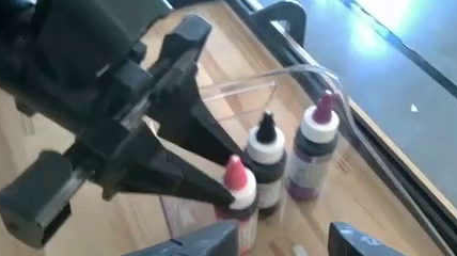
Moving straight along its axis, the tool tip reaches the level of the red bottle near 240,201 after 10.9 centimeters.
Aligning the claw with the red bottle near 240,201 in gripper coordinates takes 2.1 centimeters left and 3.8 centimeters down.
